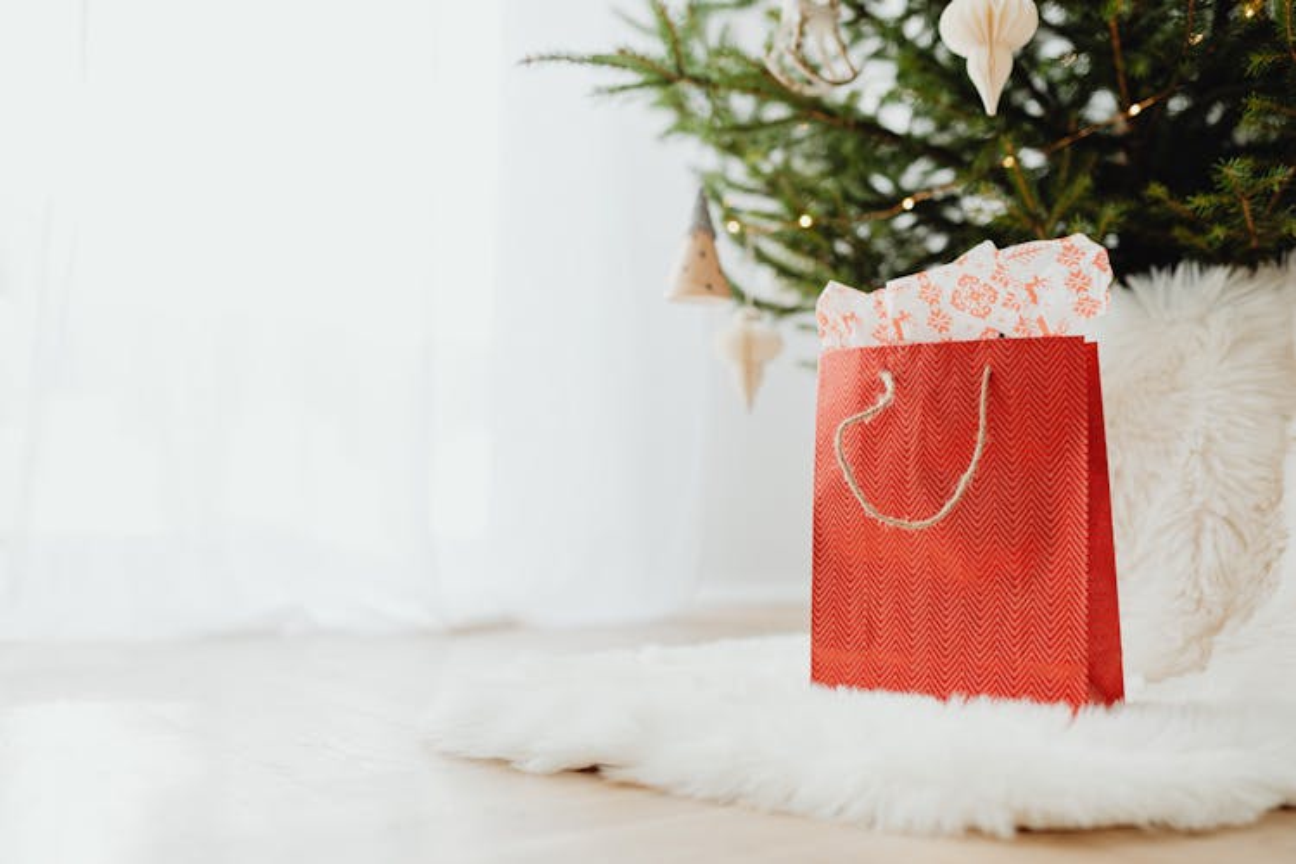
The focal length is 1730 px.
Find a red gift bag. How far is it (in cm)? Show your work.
Location: (966, 524)
Edges: (942, 344), (987, 693)
Apparent size = sqrt((987 - 942)^2 + (693 - 344)^2) = 352 px
True size: about 24.4 cm
Depth = focal length * true size / apparent size = 1730 * 24.4 / 352 = 119.9 cm
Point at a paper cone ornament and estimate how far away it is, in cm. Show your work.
Location: (698, 263)
Edges: (697, 301), (700, 190)
Apparent size = sqrt((700 - 697)^2 + (301 - 190)^2) = 111 px
True size: about 10.8 cm
Depth = focal length * true size / apparent size = 1730 * 10.8 / 111 = 168.3 cm
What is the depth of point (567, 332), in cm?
217.8
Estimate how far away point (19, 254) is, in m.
1.711
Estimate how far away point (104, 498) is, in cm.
175.9
